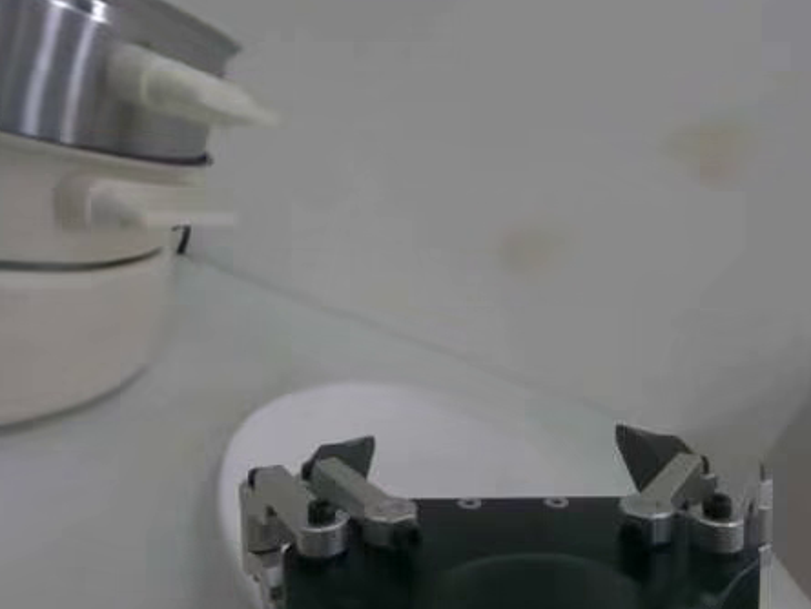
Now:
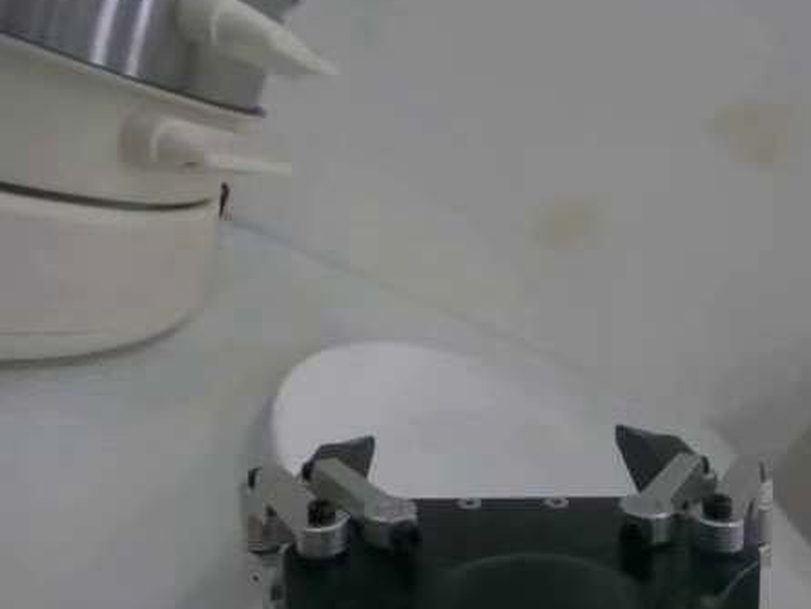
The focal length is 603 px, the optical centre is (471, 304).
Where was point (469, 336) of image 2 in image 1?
[437, 365]
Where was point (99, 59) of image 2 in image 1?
[31, 128]
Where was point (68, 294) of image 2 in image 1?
[10, 360]
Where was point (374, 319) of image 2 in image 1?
[339, 355]
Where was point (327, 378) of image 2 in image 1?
[284, 425]
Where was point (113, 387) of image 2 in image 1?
[62, 449]
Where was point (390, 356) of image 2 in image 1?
[352, 396]
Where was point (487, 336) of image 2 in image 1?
[456, 364]
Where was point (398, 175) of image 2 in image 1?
[360, 208]
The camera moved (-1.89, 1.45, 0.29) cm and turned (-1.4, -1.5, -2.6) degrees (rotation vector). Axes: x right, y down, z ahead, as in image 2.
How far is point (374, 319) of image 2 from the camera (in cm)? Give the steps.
Match in image 1: (339, 355)
Lens distortion: small
Corrected for the turn = (339, 355) rotated by (1.4, 1.5, 2.6) degrees = (354, 334)
Parallax in x = 354 - 374 = -20 px
Pixels from centre = 354 - 471 = -117 px
Depth = (focal length * move right - pixels from centre * move ahead) / parallax = (603 * (-1.89) - (-117) * 0.29) / (-20) = (-1139.67 - (-33.93)) / (-20) = -1105.74 / (-20) = 55.3 cm
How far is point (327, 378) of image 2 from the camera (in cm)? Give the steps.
Match in image 1: (284, 425)
Lens distortion: small
Corrected for the turn = (284, 425) rotated by (1.4, 1.5, 2.6) degrees = (297, 401)
Parallax in x = 297 - 327 = -30 px
Pixels from centre = 297 - 471 = -174 px
Depth = (focal length * move right - pixels from centre * move ahead) / parallax = (603 * (-1.89) - (-174) * 0.29) / (-30) = (-1139.67 - (-50.46)) / (-30) = -1089.21 / (-30) = 36.3 cm
